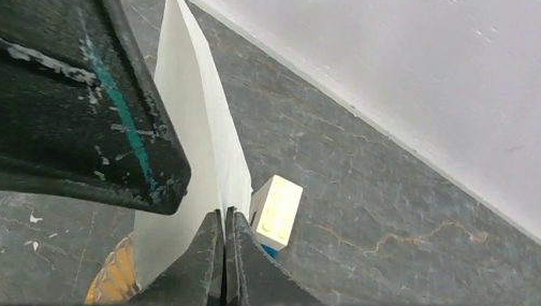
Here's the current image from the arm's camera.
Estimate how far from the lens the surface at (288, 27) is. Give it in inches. 24.4 inches
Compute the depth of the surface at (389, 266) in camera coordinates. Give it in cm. 55.1 centimetres
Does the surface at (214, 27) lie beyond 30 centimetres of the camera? yes
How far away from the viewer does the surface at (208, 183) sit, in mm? 148 millimetres
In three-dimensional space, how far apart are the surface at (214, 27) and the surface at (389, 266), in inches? 14.6 inches
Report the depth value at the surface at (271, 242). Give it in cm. 41.9 centimetres
